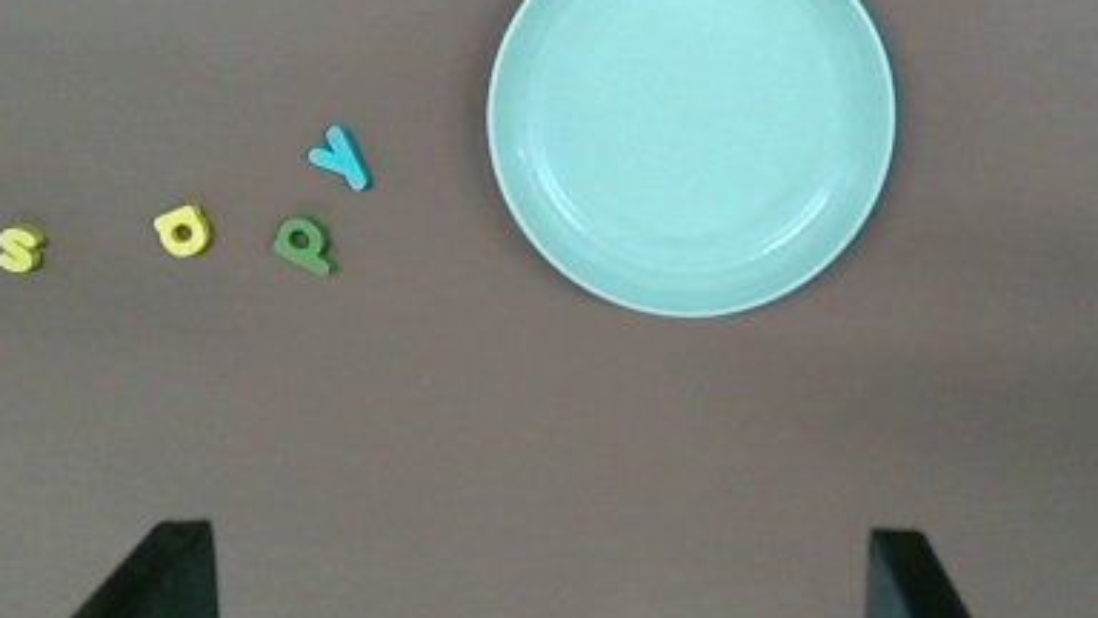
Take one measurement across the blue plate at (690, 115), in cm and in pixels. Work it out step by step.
Actual size ≈ 19.8 cm
Edge pixels: (510, 26), (871, 206)
Apparent size = √((871 − 510)² + (206 − 26)²) = 403 px
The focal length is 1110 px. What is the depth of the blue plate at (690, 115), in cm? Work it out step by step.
Distance from the camera = focal length × actual size / apparent size = 1110 × 19.8 / 403 = 54.5 cm
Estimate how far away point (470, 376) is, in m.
0.60
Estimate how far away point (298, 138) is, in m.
0.58
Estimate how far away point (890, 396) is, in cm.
58.9
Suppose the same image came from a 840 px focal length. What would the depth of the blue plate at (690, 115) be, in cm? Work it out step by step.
Distance from the camera = focal length × actual size / apparent size = 840 × 19.8 / 403 = 41.3 cm
